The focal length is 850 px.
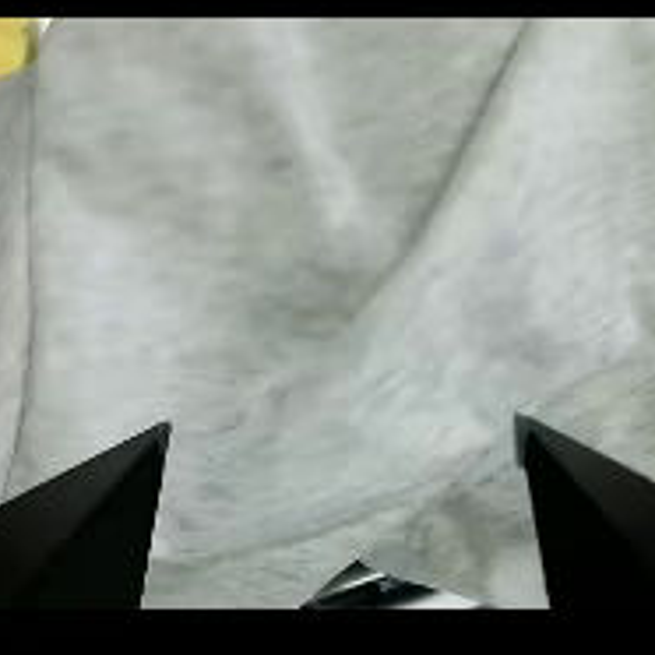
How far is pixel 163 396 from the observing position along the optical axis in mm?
311

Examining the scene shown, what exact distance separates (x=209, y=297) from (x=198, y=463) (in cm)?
6.3

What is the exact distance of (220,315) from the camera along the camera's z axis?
1.023 ft

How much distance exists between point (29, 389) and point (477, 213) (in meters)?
0.175

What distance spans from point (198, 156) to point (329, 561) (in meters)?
0.162

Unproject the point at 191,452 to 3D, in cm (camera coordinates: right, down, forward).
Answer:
(-5.1, 4.7, 31.7)

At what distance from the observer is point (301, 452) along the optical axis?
1.061ft

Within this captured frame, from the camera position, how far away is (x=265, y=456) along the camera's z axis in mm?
322

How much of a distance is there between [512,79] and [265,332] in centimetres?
12.9

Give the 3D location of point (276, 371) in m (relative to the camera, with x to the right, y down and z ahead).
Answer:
(-0.019, 0.017, 0.319)

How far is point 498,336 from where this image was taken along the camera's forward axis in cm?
32.0

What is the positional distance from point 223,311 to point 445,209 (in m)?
0.090

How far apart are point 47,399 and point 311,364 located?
97mm

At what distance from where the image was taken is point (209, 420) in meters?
0.316

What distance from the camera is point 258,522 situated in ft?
1.064

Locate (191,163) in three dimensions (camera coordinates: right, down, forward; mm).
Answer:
(-48, -58, 301)

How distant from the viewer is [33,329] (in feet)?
1.004

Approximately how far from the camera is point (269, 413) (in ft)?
1.052
